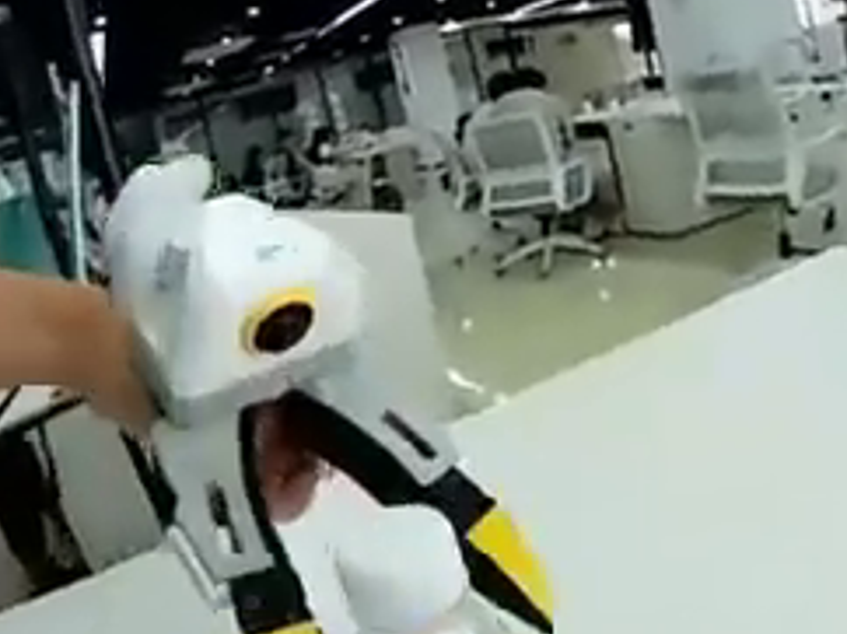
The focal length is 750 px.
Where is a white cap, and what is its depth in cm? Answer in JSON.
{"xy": [404, 576], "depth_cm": 18.9}
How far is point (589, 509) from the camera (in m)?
0.499
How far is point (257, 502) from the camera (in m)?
0.246
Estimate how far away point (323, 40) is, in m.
5.029
